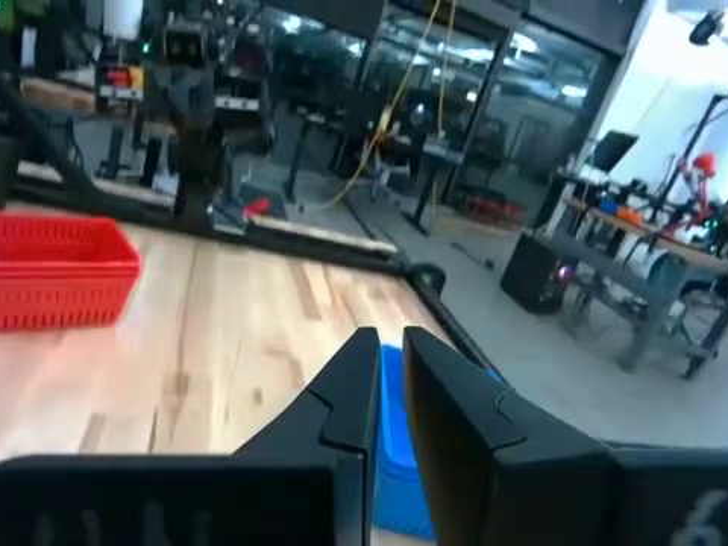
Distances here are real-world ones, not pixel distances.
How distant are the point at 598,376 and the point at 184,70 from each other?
3.038 meters

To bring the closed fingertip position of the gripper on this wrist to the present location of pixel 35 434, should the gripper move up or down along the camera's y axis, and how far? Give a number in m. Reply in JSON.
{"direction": "down", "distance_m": 0.087}

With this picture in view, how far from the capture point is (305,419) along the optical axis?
0.219ft

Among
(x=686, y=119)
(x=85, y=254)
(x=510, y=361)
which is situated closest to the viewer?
(x=85, y=254)

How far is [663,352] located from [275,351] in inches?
147.17

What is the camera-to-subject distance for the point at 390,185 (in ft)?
16.135

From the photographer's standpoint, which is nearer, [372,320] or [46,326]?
[46,326]

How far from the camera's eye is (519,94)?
15.297 ft

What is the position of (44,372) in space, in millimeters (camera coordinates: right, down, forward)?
(-248, 77, 374)

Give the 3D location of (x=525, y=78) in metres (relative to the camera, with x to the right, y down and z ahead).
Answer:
(1.498, -1.810, 4.611)

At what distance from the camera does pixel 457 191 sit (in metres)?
4.942

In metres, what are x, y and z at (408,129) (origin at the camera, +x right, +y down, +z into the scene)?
(0.424, -1.367, 4.724)

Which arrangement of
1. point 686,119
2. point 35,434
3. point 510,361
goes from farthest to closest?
1. point 686,119
2. point 510,361
3. point 35,434

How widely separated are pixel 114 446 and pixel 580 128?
203.38 inches

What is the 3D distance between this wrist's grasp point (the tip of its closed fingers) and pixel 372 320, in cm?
57.1

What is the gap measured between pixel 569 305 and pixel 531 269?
18.37 inches

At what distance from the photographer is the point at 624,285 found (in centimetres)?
332.6

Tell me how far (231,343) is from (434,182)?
4.583 meters

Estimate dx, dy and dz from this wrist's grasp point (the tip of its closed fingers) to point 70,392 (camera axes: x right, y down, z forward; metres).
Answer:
(-0.228, 0.071, 0.253)

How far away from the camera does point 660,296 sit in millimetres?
3091

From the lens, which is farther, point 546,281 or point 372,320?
point 546,281

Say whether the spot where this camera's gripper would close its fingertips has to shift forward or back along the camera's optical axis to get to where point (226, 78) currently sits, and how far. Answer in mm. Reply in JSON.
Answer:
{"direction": "forward", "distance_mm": 462}

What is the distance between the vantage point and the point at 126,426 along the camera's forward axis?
0.345 metres

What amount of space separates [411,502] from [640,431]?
2.629 m

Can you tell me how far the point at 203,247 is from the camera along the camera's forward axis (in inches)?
29.30

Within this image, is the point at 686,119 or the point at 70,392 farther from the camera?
the point at 686,119

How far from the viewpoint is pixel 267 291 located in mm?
665
